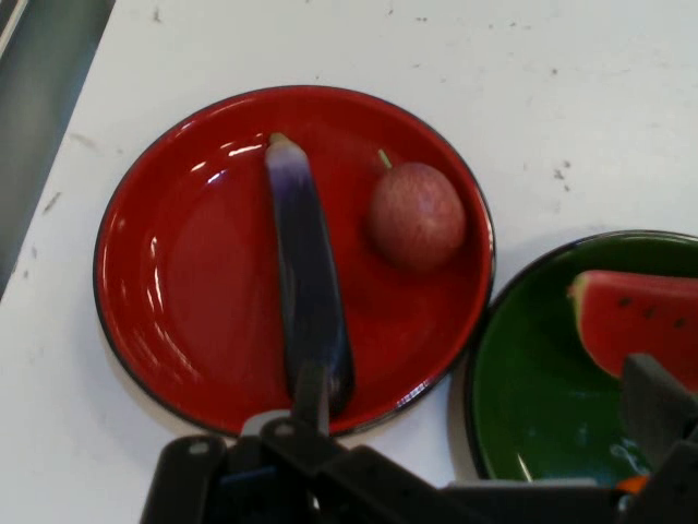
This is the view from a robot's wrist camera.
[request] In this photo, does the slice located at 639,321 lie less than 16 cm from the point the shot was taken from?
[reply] no
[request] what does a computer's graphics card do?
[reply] it handles drawing the images and video that show up on the screen.
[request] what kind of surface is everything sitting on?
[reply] it's all on a white surface with some dark scuffs and marks.
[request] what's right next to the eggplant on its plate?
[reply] a round pinkish-red fruit with a little stem is next to it.
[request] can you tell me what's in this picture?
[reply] two plates on a white surface, a red one with an eggplant and a round reddish fruit and a green one with a watermelon slice, with dark gripper parts at the bottom edge.
